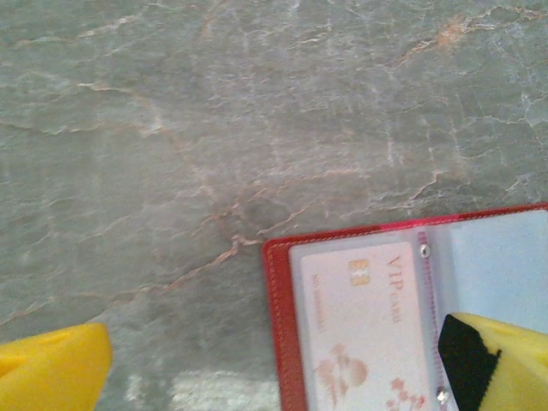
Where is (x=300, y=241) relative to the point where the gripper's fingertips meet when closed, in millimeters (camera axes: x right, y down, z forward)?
(13, -17, 70)

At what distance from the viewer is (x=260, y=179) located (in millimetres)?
163

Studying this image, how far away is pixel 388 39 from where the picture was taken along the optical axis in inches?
6.69

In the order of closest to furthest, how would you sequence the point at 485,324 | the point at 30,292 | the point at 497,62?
1. the point at 485,324
2. the point at 30,292
3. the point at 497,62

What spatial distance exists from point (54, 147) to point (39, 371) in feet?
0.39

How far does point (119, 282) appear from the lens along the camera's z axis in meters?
0.16

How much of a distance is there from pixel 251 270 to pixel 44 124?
0.12 m

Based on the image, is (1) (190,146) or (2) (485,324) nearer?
(2) (485,324)

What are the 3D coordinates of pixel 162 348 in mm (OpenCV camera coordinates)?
(-51, 67, 158)

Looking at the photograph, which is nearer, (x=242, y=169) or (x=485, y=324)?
(x=485, y=324)

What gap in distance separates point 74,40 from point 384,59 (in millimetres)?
151

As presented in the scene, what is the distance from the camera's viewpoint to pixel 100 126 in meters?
0.16

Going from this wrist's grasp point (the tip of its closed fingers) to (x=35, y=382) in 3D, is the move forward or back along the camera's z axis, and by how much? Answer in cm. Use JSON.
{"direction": "back", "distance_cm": 2.7}

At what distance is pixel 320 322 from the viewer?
160mm

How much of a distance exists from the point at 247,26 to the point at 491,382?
0.546 feet

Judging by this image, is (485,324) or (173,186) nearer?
(485,324)

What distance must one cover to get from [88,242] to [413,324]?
0.525 ft

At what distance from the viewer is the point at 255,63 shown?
164 millimetres

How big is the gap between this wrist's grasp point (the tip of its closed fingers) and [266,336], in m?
0.07

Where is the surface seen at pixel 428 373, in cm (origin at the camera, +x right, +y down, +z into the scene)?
(7.7, 8.2, 16.2)

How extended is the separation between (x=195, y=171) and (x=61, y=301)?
0.09 m

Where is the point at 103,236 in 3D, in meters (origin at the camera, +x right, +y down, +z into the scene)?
(-0.078, 0.014, 0.157)

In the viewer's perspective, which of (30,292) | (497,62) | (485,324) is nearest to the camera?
(485,324)

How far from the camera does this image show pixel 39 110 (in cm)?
15.5

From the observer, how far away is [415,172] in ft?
0.56

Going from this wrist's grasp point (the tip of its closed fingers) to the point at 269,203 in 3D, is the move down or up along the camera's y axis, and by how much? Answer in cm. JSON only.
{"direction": "up", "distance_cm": 3.6}

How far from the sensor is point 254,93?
6.44 inches
